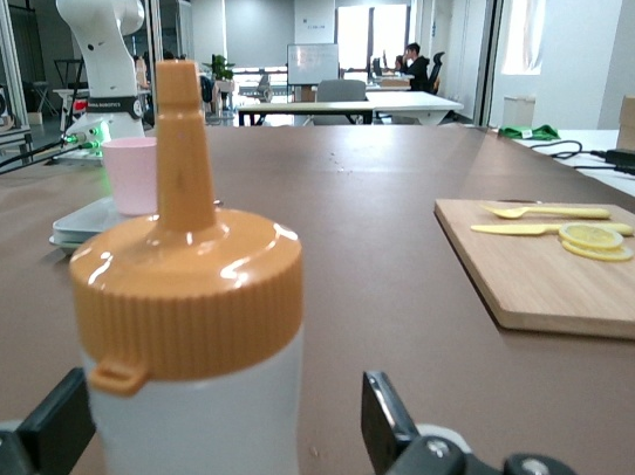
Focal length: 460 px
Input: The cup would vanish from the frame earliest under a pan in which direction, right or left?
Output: right
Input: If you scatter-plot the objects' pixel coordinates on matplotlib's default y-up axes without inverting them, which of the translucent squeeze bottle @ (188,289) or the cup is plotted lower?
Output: the cup
